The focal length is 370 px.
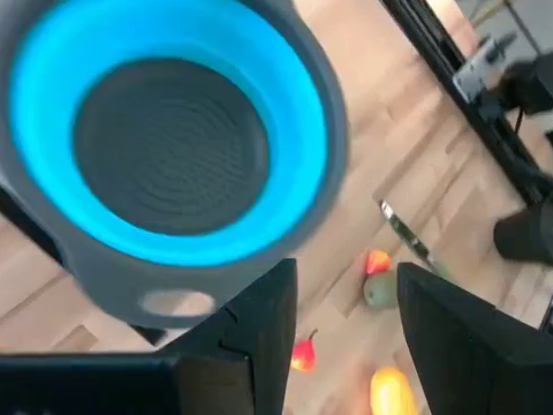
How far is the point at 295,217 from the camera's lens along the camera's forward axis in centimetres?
24.2

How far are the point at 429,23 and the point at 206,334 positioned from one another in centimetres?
73.0

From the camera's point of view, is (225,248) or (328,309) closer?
(225,248)

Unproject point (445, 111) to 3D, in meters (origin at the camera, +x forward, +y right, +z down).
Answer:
(0.632, 0.298, -0.170)

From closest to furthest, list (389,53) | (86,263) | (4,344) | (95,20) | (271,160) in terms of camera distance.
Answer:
(86,263), (95,20), (271,160), (4,344), (389,53)

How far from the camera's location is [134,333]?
389mm

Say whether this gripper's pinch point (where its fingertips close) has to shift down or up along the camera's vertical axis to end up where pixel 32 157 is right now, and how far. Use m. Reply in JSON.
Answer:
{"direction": "up", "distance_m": 0.045}

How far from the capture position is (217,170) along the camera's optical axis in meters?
0.297

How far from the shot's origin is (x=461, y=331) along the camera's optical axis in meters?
0.066

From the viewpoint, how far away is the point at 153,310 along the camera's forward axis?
190mm

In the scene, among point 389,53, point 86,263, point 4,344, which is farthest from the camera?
point 389,53

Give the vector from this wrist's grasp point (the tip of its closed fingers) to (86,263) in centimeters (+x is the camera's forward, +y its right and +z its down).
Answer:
(7.4, -10.9, 0.6)

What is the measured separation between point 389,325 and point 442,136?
33.5 cm

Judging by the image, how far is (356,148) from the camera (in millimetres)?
542

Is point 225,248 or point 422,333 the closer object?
point 422,333

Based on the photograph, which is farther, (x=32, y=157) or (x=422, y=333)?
(x=32, y=157)

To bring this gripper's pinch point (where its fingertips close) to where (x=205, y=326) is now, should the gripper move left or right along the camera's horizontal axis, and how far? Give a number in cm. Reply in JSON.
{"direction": "left", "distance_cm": 3.4}

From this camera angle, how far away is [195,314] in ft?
0.645

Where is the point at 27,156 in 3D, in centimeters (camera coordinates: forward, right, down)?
(19.4, -12.1, -2.5)

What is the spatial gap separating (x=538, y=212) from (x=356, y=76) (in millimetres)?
364

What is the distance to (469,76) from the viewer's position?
0.642 metres

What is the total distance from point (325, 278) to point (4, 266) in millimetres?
335

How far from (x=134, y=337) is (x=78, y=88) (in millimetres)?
249

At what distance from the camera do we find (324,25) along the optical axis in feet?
1.843

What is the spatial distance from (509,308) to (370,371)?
0.308 m

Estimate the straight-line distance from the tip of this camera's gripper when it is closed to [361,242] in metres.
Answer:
0.418

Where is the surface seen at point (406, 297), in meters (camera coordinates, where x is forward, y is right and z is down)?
(0.095, 0.034, 0.024)
